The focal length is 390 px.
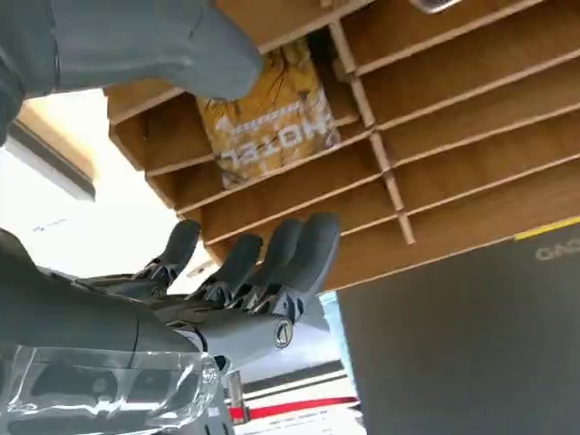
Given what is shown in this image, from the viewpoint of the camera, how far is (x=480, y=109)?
180mm

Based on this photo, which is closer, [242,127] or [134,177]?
[242,127]

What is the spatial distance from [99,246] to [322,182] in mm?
293

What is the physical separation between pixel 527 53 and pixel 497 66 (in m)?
0.011

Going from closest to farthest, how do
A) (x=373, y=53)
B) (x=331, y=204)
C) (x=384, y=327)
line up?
(x=373, y=53) < (x=331, y=204) < (x=384, y=327)

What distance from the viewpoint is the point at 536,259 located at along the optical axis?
28.1cm

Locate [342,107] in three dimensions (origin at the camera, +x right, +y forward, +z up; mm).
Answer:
(22, 169, 47)

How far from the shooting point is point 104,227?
363 millimetres

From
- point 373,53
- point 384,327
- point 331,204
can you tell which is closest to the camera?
point 373,53

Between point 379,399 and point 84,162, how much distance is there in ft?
0.882

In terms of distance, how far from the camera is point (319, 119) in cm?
16.1

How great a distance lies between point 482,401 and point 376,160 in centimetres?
16.9

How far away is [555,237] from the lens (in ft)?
0.933

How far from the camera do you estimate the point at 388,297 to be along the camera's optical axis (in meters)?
0.305

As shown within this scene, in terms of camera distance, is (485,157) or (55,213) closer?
(485,157)

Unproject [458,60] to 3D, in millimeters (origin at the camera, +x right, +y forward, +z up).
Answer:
(70, 169, 66)

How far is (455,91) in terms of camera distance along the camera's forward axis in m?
0.164

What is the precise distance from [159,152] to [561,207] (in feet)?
0.641

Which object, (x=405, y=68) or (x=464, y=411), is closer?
(x=405, y=68)

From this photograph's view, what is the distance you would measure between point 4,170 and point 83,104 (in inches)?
2.68

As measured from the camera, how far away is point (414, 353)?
0.903 feet

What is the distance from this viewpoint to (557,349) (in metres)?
0.247

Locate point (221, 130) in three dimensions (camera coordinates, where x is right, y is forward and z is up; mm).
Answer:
(-29, 166, 37)
